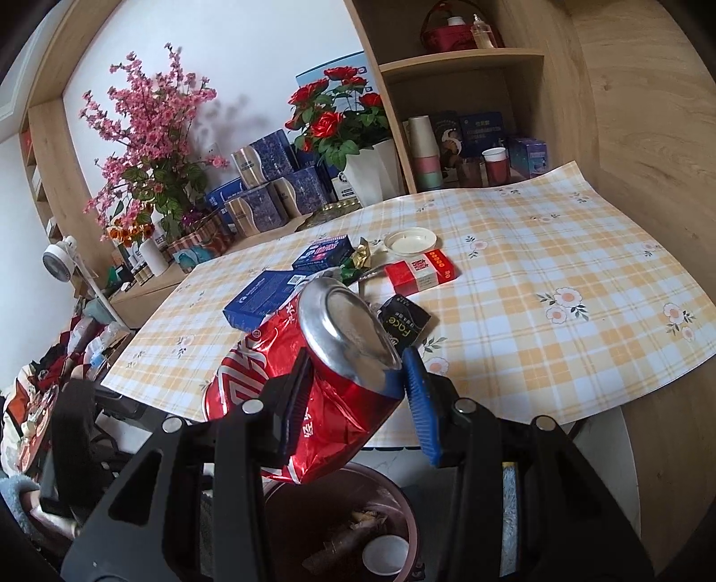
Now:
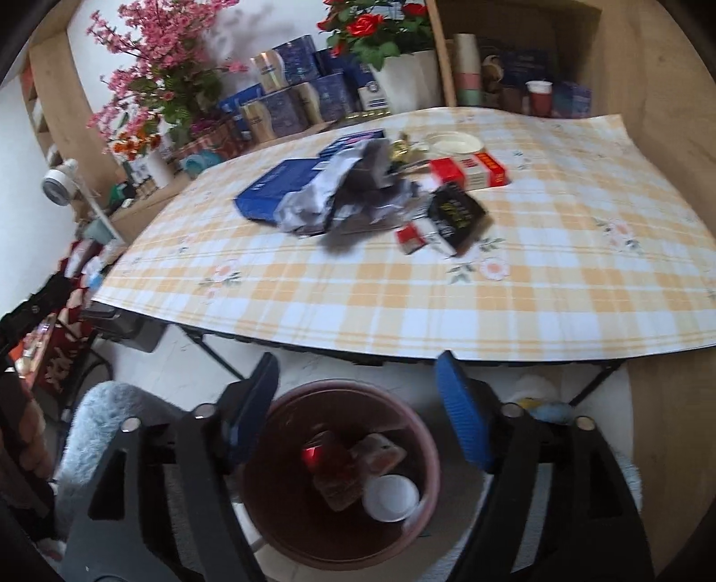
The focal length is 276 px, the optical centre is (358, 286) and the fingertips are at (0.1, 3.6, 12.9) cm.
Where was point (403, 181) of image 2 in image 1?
[365, 288]
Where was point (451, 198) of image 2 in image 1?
[396, 311]
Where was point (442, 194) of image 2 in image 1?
[388, 308]
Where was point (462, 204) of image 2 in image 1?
[405, 316]
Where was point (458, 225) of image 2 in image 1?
[403, 334]
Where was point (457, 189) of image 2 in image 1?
[401, 302]
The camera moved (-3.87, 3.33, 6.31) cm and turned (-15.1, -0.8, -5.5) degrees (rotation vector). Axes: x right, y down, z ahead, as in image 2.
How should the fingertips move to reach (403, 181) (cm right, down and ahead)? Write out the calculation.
In image 1: (365, 288)
Lens distortion: too large to triangulate
Depth ≈ 25.4 cm
Right of the camera ≈ 4.4 cm
Down from the camera ≈ -10.3 cm
Offset = (right, down, depth) - fingertips = (4.4, -10.3, 25.4) - (0.1, 3.6, 12.9) = (4.3, -13.9, 12.5) cm
Between the fingers? no
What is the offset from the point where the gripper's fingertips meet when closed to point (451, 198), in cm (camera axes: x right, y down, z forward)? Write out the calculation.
In image 1: (396, 311)
Lens distortion: too large to triangulate
Depth ≈ 23.4 cm
Right of the camera ≈ 8.5 cm
Down from the camera ≈ -8.1 cm
Offset = (right, down, depth) - fingertips = (8.5, -8.1, 23.4) - (0.1, 3.6, 12.9) = (8.4, -11.7, 10.5) cm
Between the fingers? no
